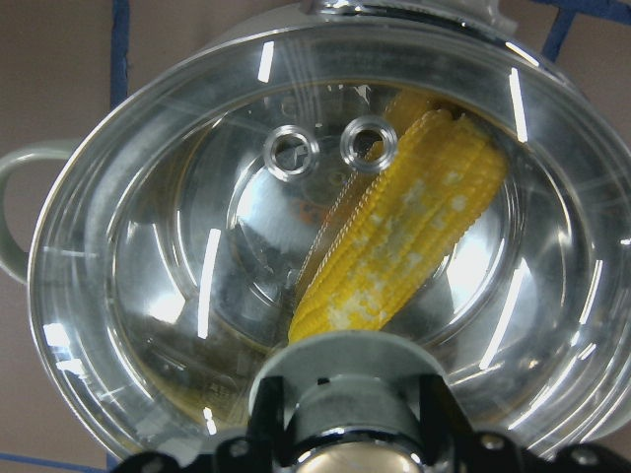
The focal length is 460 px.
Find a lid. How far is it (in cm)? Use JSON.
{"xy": [198, 217], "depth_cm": 26.8}
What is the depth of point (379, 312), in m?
0.231
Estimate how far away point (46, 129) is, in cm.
28.9
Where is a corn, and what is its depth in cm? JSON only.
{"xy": [446, 174], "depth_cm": 19.8}
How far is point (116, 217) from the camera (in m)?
0.181
